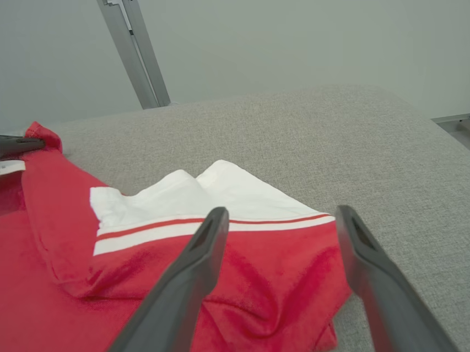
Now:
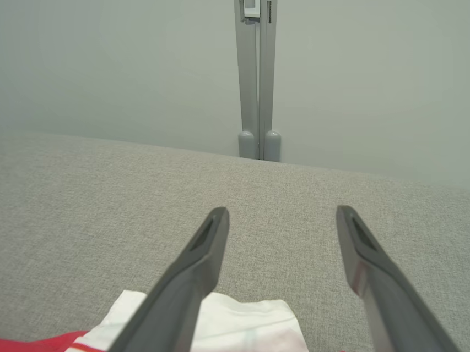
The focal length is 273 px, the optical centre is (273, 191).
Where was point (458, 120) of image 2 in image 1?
[315, 49]
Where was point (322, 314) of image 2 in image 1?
[204, 164]
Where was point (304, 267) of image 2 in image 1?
[188, 146]
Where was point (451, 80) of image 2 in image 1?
[294, 17]
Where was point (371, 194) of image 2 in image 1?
[240, 99]
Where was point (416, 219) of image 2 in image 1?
[275, 103]
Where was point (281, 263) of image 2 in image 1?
[169, 149]
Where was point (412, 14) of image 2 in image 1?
out of view
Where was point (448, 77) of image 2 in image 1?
[291, 15]
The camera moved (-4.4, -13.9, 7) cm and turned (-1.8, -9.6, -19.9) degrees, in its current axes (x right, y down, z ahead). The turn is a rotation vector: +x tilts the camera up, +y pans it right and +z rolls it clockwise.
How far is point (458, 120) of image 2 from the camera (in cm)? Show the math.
In image 1: (315, 49)
Lens distortion: small
Without the rotation = (315, 49) rotated by (1.8, 9.6, 19.9) degrees = (416, 62)
Disparity in y = 62 - 120 = -58 px
Pixels from centre = 62 - 191 = -129 px
Depth = (focal length * move down - pixels from centre * move ahead) / disparity = (273 * (-13.9) - (-129) * 7) / (-58) = (-3794.7 - (-903)) / (-58) = -2891.7 / (-58) = 49.9 cm
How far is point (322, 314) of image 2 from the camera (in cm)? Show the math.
In image 1: (204, 164)
Lens distortion: small
Without the rotation = (204, 164) rotated by (1.8, 9.6, 19.9) degrees = (264, 143)
Disparity in y = 143 - 314 = -171 px
Pixels from centre = 143 - 191 = -48 px
Depth = (focal length * move down - pixels from centre * move ahead) / disparity = (273 * (-13.9) - (-48) * 7) / (-171) = (-3794.7 - (-336)) / (-171) = -3458.7 / (-171) = 20.2 cm
